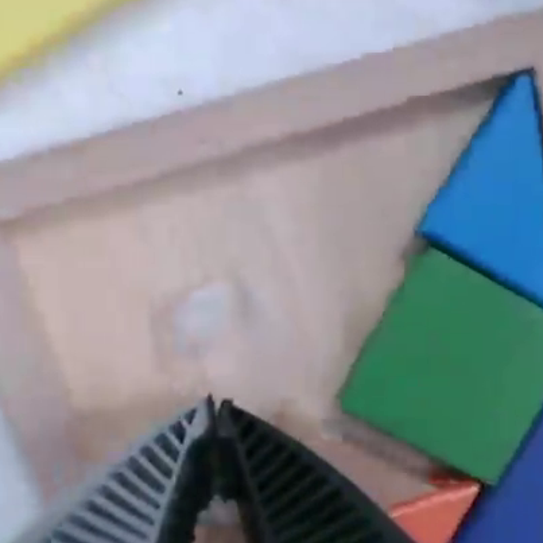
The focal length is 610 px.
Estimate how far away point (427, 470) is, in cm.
12.6
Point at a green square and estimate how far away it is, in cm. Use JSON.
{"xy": [461, 361], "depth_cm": 11.7}
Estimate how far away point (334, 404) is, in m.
0.124
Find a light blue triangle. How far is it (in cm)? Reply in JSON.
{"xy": [491, 216], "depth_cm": 11.4}
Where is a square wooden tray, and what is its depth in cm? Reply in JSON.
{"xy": [216, 247], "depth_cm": 11.9}
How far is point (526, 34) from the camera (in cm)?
11.1
